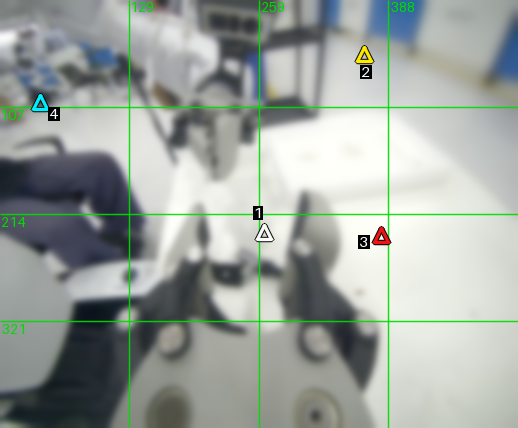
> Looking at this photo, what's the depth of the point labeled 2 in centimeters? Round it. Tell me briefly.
The point labeled 2 is at a depth of 293 centimeters.
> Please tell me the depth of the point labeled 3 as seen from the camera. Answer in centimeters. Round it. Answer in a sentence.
Looking through the camera, the point labeled 3 is about 29 centimeters away.
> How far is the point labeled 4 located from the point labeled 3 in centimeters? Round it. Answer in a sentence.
The direct distance between the point labeled 4 and the point labeled 3 works out to 542 centimeters.
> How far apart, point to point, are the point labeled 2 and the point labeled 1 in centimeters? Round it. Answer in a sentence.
The point labeled 2 and the point labeled 1 sit about 407 centimeters from each other.
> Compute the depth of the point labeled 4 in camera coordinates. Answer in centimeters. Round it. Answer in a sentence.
The z-distance from the camera to the point labeled 4 is 329 centimeters.
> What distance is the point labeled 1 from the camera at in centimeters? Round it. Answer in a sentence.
The picture puts the point labeled 1 at a depth of 33 centimeters.
